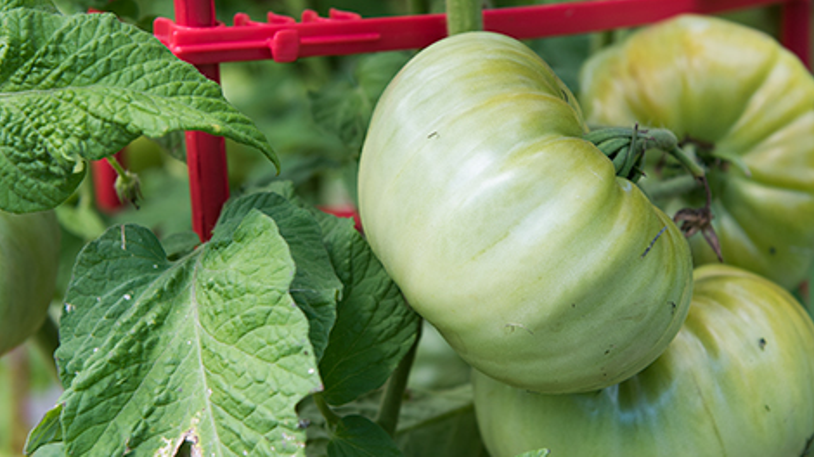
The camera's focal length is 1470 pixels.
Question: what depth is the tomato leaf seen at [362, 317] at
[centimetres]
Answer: The depth is 46.9 centimetres.

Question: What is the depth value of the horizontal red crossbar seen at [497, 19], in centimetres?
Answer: The depth is 52.8 centimetres.

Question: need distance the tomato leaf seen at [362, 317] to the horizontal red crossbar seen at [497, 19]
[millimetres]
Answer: Roughly 123 millimetres.

